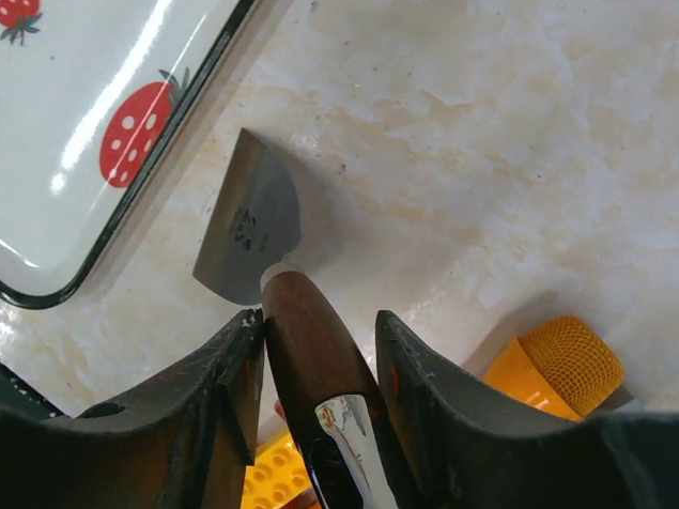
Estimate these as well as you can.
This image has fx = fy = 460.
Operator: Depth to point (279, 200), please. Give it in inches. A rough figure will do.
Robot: ~10 inches
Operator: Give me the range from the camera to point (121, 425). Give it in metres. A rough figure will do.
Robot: ~0.06 metres
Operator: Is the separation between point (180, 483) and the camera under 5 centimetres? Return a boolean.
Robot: false
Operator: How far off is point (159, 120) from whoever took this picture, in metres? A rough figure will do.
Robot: ~0.26 metres
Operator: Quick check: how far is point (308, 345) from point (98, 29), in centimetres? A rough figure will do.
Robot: ~23 centimetres
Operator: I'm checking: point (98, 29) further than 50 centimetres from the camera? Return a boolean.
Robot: false
